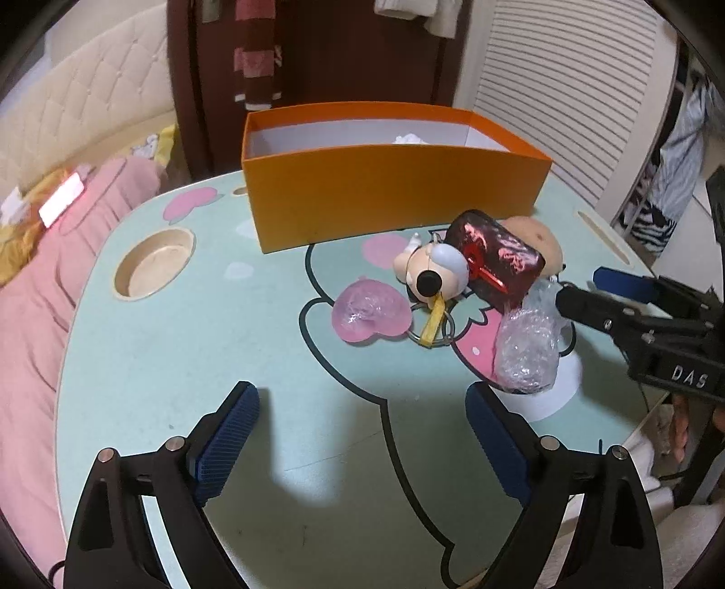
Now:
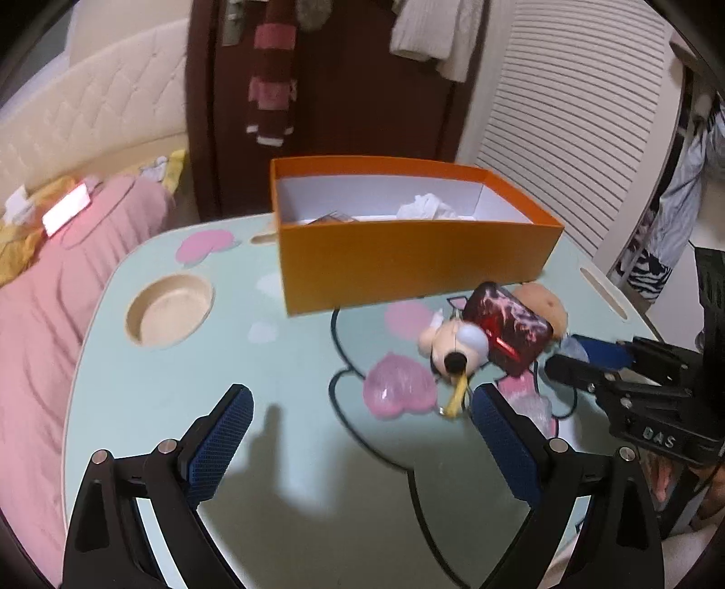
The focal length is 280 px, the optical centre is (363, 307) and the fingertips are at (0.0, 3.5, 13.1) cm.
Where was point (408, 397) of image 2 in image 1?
[379, 319]
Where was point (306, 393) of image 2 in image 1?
[277, 324]
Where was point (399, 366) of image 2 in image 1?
[371, 289]
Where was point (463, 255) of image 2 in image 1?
[442, 184]
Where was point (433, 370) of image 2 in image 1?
[410, 297]
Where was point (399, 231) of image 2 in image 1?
[372, 158]
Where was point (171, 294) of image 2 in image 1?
[157, 251]
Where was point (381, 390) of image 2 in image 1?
[351, 314]
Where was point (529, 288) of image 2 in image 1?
[518, 221]
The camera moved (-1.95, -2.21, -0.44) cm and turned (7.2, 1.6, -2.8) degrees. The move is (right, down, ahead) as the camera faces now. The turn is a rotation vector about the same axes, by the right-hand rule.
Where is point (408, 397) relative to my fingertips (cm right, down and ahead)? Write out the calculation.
In image 1: (379, 319)
Lens distortion: too large to triangulate
Depth ~ 13.3 cm
Right of the camera ~ 2.3 cm
Down from the camera ~ 4.4 cm
From the fingertips = (right, down, depth) - fingertips = (2.3, 4.4, 13.3) - (0.0, 3.5, 13.1) = (2.3, 0.9, 0.2) cm
Is that point where the fingertips would close? maybe
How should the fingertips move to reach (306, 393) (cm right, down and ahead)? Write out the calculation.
In image 1: (277, 324)
Lens distortion: small
With the camera's turn undone = (277, 324) rotated by (-7.2, -1.6, 2.8) degrees = (265, 356)
Disparity in x = 265 - 306 = -41 px
Pixels from centre = 265 - 363 = -98 px
Depth = (focal length * move right - pixels from centre * move ahead) / disparity = (280 * (-1.95) - (-98) * (-0.44)) / (-41) = (-546 - 43.12) / (-41) = -589.12 / (-41) = 14.4 cm
Right of the camera ~ -3.1 cm
Down from the camera ~ 4.6 cm
From the fingertips = (right, down, depth) - fingertips = (-3.1, 4.6, 14.4) - (0.0, 3.5, 13.1) = (-3.1, 1.1, 1.3) cm
Is that point where the fingertips would close? maybe
